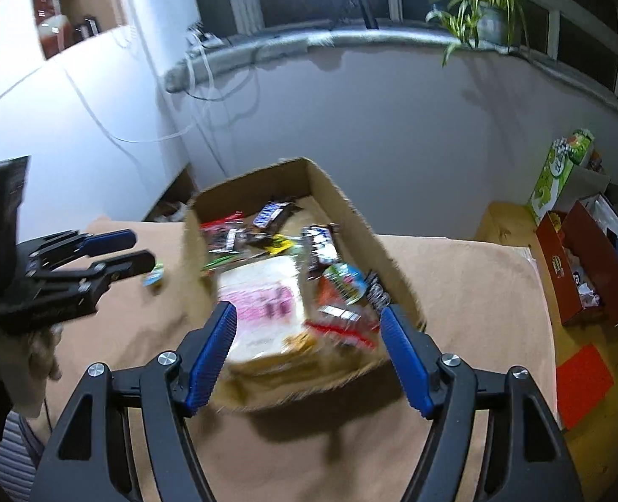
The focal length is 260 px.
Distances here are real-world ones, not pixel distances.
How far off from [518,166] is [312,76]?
595mm

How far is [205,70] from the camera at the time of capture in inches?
19.90

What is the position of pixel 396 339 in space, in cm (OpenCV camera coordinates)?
(3.5, 3.6, 9.6)

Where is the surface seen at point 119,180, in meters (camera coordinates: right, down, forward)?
(-0.479, -0.172, 0.513)

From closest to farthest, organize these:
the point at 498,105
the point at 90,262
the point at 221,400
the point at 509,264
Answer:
the point at 221,400 → the point at 509,264 → the point at 90,262 → the point at 498,105

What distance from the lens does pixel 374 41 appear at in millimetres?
400

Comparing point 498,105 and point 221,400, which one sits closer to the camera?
point 221,400

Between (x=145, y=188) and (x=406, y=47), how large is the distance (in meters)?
0.742

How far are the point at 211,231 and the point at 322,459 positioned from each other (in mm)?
267

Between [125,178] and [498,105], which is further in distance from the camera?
[125,178]

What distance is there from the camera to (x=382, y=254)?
0.216 metres

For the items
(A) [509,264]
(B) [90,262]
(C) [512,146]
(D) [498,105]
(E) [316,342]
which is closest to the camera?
(E) [316,342]

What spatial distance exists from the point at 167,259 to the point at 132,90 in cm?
52.8

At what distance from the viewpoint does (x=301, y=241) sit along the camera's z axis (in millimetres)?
286

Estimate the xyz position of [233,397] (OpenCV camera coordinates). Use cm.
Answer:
(-6.2, 12.2, 18.6)

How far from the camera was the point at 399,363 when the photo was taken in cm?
8.9

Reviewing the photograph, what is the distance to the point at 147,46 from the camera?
0.447 meters

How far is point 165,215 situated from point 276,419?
2.689 feet

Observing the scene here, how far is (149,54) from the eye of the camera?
468 millimetres

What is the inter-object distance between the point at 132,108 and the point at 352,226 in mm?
659

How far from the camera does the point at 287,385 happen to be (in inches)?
8.19

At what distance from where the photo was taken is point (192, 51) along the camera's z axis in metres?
0.527

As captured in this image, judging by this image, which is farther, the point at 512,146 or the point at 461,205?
the point at 461,205
